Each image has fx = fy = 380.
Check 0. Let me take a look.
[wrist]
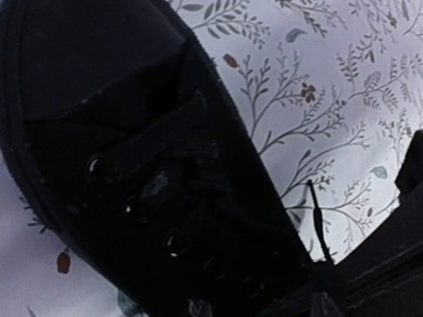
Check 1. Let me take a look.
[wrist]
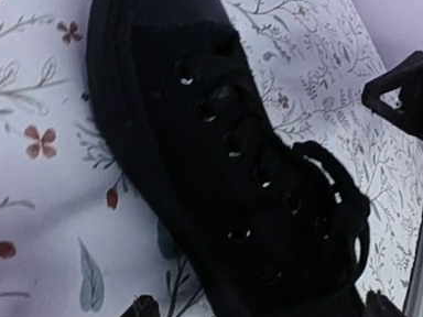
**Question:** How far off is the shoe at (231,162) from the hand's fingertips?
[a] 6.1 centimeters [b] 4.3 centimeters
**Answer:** [a] 6.1 centimeters

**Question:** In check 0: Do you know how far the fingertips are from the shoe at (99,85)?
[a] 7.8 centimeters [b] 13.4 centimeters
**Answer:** [a] 7.8 centimeters

